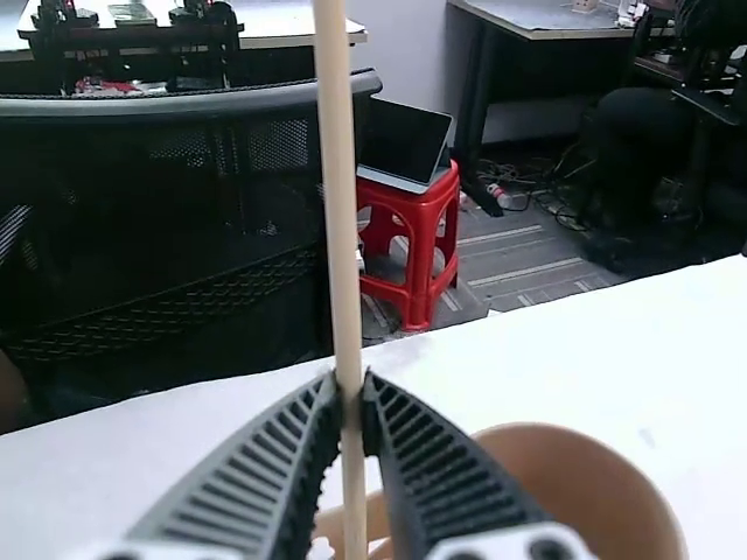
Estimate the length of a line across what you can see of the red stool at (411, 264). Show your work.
True size: about 37.5 cm
Edges: (408, 192), (414, 329)
Apparent size = sqrt((414 - 408)^2 + (329 - 192)^2) = 137 px
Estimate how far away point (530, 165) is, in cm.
221.7
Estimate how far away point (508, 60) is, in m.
1.87
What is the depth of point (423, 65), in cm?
191.5
